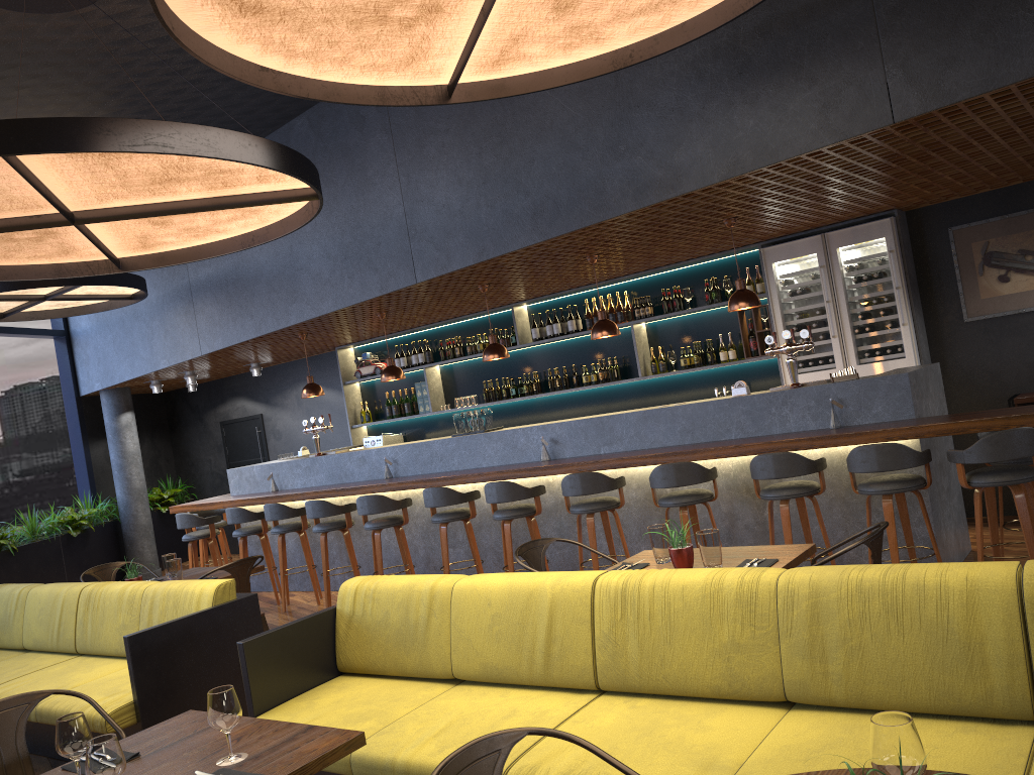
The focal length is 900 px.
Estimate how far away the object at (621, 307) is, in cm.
926.8
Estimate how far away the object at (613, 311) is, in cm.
932.3
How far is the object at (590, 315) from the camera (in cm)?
949.7
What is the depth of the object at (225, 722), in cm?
260.1
